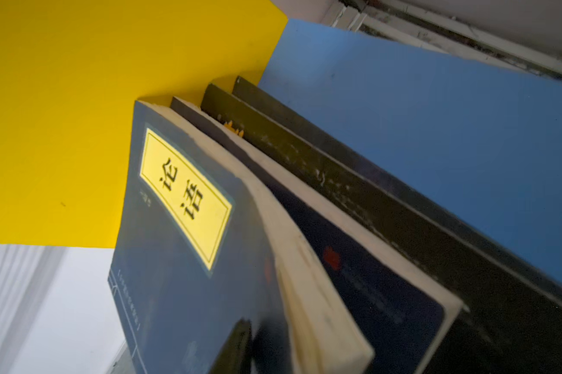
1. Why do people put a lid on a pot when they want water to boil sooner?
The lid keeps heat and steam from escaping, so the water warms up faster.
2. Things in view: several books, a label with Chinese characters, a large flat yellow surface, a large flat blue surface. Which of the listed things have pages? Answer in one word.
Books
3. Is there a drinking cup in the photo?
No, there is no drinking cup in view.
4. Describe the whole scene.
Several books stand side by side, seen at a tilt, between a large yellow surface and a large blue surface. The nearest book has a blue-grey cover with a yellow label showing two Chinese characters. A dark shape pokes in at the bottom edge, and there are pale surfaces in the background.
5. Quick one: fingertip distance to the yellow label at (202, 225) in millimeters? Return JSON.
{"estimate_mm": 53}
